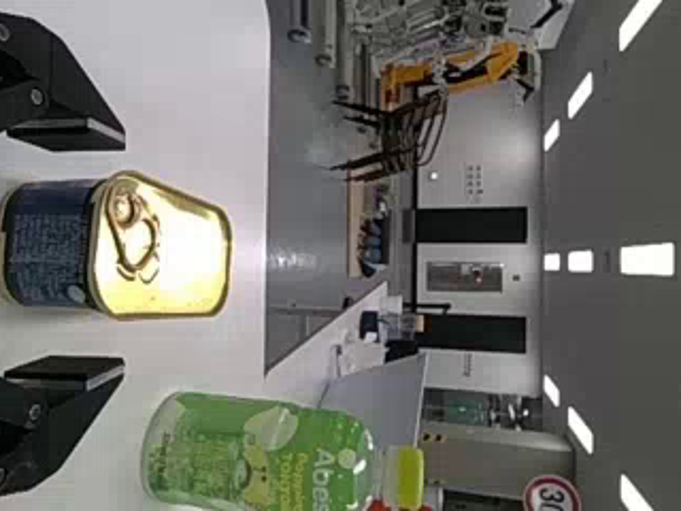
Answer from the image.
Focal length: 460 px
How far off is the surface at x=516, y=484 from whoever took this picture in centimetres? Approximately 692.9 centimetres.
Checking: how far is the can at x=115, y=248 from my camera right now in centimetres? Approximately 16.4 centimetres.
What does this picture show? A sideways view of a large room with ceiling lights, where a black gripper is near a gold-topped tin and a green bottle with a yellow cap on a white surface.
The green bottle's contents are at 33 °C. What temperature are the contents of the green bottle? The contents of the green bottle are at 33 °C.
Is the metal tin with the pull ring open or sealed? The tin is still sealed.
Compare the surface at x=207, y=128 with the surface at x=488, y=482: which one is closer to the camera? The surface at x=207, y=128.
Q: distance between the surface at x=409, y=397 and the can at x=115, y=248 in centimetres? Approximately 76.7 centimetres.
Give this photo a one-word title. Workspace
